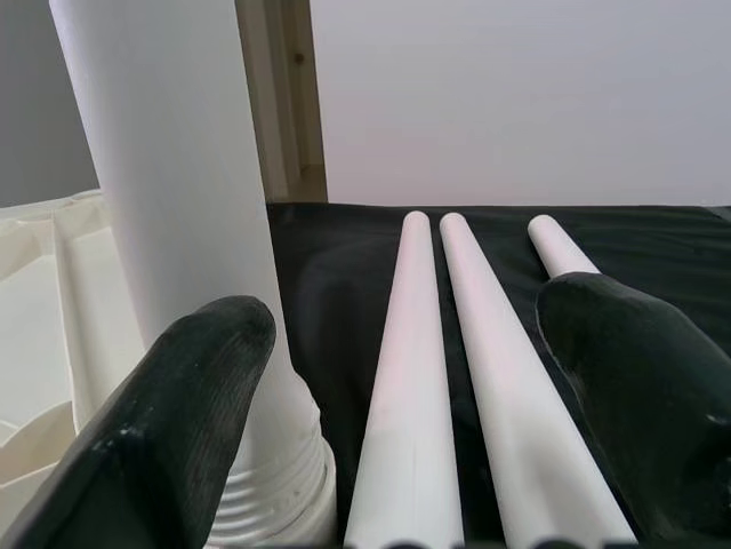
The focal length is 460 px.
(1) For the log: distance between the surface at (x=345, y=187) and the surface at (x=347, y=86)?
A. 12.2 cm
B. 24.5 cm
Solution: A.
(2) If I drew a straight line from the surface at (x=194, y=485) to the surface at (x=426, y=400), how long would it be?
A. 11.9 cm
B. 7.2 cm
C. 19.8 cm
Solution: A.
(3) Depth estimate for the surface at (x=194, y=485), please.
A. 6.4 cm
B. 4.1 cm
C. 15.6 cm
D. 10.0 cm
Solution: A.
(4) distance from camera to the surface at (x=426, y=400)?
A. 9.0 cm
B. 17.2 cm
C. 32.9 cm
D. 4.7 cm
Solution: B.
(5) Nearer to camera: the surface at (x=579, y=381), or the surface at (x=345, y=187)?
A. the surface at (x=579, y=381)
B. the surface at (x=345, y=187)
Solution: A.
